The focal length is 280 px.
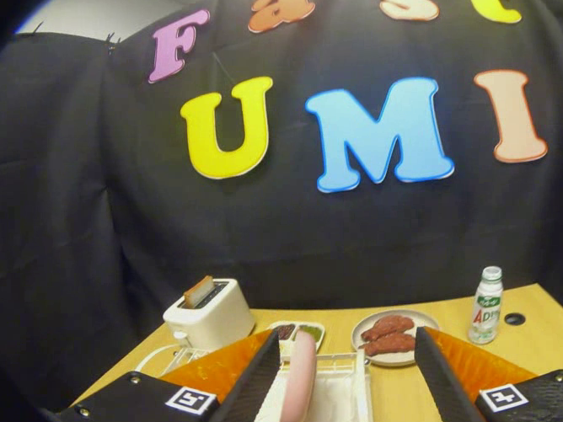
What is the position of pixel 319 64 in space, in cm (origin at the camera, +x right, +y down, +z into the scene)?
(7.4, -45.5, 64.6)

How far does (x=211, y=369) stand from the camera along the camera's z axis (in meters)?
0.099

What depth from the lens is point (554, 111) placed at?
0.418 meters

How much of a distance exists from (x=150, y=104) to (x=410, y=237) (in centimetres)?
98.9

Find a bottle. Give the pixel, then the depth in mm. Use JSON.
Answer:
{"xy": [485, 305], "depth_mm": 364}

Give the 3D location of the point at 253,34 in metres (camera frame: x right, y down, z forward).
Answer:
(-0.134, -0.627, 0.699)

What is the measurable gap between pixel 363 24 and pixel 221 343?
39.15 inches

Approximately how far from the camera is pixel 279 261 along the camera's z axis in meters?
0.766

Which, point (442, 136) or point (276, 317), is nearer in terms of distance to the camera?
point (442, 136)

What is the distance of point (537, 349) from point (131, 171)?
4.258 feet

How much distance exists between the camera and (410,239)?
2.074 ft

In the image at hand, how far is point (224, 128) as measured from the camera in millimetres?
766

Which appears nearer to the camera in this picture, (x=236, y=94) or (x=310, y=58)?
(x=310, y=58)

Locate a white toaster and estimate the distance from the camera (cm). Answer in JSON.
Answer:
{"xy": [210, 313], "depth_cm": 53.6}

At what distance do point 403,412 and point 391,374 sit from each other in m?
0.110

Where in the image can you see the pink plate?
[298, 393]

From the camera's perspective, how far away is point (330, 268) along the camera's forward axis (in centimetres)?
71.9

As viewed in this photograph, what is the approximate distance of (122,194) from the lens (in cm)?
93.6

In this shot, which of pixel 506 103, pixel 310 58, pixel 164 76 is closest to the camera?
pixel 506 103

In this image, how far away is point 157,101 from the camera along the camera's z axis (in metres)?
0.841
